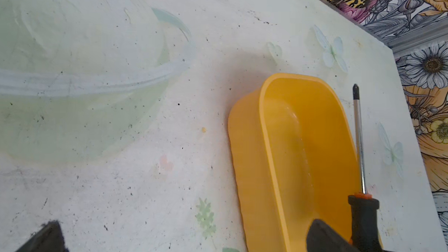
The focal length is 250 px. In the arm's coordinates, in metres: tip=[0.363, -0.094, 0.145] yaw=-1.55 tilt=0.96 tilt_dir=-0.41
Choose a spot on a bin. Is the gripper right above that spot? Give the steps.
Bin: at (283, 168)
Where the gripper would land: (98, 219)
Error right in the image ~ 0.237 m
Error up in the image ~ 0.050 m
Image right, in the arm's axes = (cos(yaw), sin(yaw)) = (cos(-1.55), sin(-1.55)) = (0.021, -1.000)
Image up, in the arm's axes = (-sin(yaw), cos(yaw)) = (1.000, 0.021)
Move = error right * image right + error up * image up = 0.237 * (0.021, -1.000) + 0.050 * (1.000, 0.021) = (0.055, -0.236) m
New position = tip + move = (0.363, -0.094) + (0.055, -0.236) = (0.418, -0.330) m
Length of the move = sqrt(0.055**2 + (-0.236)**2) = 0.242 m
Lined up (within 0.02 m)? 0.242 >= 0.02, so no
